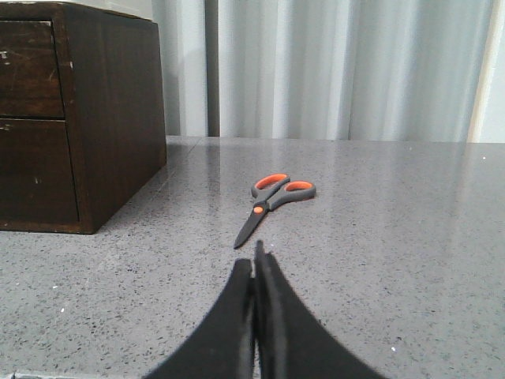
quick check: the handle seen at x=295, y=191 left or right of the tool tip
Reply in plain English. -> In this image, the handle seen at x=295, y=191 sits on the gripper's right.
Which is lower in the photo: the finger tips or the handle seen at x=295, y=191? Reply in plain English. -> The finger tips are lower in the photo.
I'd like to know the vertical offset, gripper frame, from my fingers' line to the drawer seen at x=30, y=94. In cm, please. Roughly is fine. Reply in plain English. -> Looking through the wrist camera, the vertical separation between the gripper's forward line and the drawer seen at x=30, y=94 is 2 cm up.
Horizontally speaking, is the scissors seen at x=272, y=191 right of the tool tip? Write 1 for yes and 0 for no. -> 1
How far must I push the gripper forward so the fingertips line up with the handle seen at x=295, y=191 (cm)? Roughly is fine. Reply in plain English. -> The fingertips would come level with the handle seen at x=295, y=191 after a forward move of 35 cm.
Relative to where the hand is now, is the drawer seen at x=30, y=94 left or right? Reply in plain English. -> To bring the tool in line with the drawer seen at x=30, y=94, nudge it left.
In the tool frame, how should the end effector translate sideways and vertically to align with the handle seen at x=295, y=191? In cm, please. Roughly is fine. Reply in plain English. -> The alignment correction needed for the handle seen at x=295, y=191 in the end effector's frame is 5 cm right and 11 cm down.
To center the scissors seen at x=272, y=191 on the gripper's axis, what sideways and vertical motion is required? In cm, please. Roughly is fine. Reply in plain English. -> Aligning the claw with the scissors seen at x=272, y=191 in the end effector's frame takes 2 cm right and 11 cm down.
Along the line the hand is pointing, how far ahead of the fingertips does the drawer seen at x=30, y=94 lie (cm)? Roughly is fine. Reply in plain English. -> In the pointing direction, the distance still to close between the jaws and the drawer seen at x=30, y=94 is 24 cm.
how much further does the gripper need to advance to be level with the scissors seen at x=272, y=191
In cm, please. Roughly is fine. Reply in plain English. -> The forward distance from the fingertips along the tool axis to the scissors seen at x=272, y=191 is 35 cm.
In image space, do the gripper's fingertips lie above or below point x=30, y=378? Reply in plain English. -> The gripper's fingertips appear above point x=30, y=378 in the picture.
